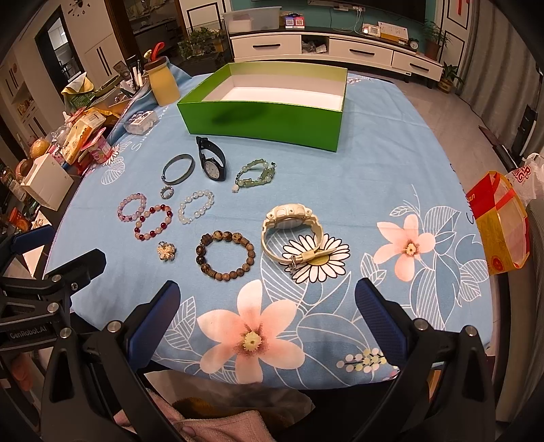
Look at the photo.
[request] The white watch at (292,234) — depth? [inches] Return JSON.
[reply] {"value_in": 9.3}
[request] Along the viewing direction, how far away is pixel (311,262)? [inches] Return JSON.
[reply] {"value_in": 8.6}
[request] Say how far pixel (430,319) is from the white watch at (292,234). [inches] Return JSON.
[reply] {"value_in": 7.7}
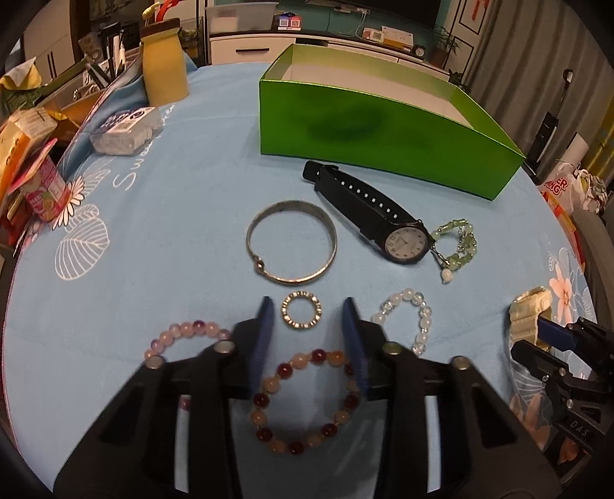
[request] Pixel (125,263) — depth? [inches] Return JSON.
[reply] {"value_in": 5.1}
[request] Along the viewing direction, how far away is the open green box at (384,127)? [inches] Return JSON.
[reply] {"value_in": 6.7}
[request] Say how far the white packet at (127,130) is from the yellow bottle at (164,64). [inches] Return JSON.
[reply] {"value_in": 5.6}
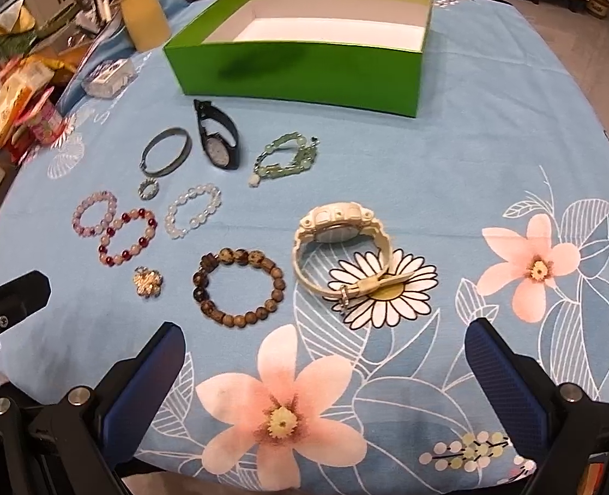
[request] Pixel (326,482) — depth? [inches] Return JSON.
[reply] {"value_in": 6.6}
[request] Along the viewing direction, how far away is pixel (401,391)? [inches] Return JSON.
[reply] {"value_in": 7.4}
[request] Say how far the black watch at (218,142) is from the cream watch at (343,248). [inches] Return JSON.
[reply] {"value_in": 5.5}
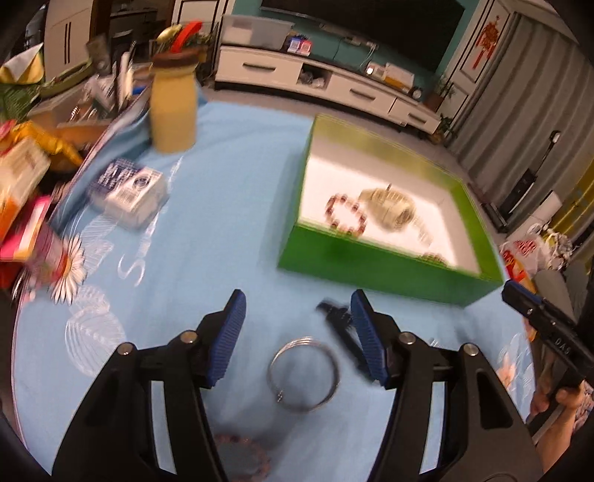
[request] The dark blue watch-like strap at (339,325) — depth? [inches] Return JSON.
[reply] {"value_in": 7.0}
[request] Along the viewing direction, how far away is the light blue cloth at (223,208)? [inches] Return JSON.
[reply] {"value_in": 9.3}
[request] Say how far the yellow bottle at (173,108) is from the tissue pack at (128,196). [inches] Return JSON.
[reply] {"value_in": 5.1}
